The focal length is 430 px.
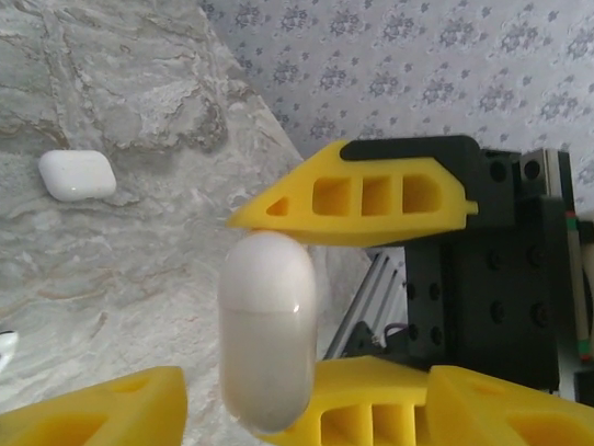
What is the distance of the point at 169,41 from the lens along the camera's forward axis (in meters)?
0.58

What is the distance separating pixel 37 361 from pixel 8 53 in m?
0.27

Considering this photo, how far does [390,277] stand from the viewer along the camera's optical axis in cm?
78.1

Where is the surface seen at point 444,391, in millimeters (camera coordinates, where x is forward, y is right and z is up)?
(78, 27, -31)

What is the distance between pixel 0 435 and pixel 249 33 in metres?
0.78

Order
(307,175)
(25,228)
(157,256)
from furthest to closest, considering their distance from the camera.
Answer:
(157,256)
(25,228)
(307,175)

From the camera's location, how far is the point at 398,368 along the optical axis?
13.1 cm

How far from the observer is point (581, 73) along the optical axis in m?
0.60

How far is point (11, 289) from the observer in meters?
0.30

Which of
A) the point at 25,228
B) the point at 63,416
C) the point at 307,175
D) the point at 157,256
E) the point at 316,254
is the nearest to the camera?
the point at 63,416

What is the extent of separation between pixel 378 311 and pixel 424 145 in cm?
60.3

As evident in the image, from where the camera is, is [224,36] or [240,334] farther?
[224,36]

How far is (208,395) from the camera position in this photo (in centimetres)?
37.7

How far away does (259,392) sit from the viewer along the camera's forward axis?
0.08 meters

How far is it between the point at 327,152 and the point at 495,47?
632mm

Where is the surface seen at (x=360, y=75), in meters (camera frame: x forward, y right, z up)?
(0.712, 0.104, 0.244)

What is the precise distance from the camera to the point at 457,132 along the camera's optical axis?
690 mm

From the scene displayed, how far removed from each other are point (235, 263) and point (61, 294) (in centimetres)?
28.8

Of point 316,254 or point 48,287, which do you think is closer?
point 48,287

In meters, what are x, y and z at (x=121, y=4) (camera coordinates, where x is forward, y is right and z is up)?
(0.537, -0.220, 0.272)

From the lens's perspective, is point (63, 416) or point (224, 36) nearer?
point (63, 416)

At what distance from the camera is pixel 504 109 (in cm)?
65.4

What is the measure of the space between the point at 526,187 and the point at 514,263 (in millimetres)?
25
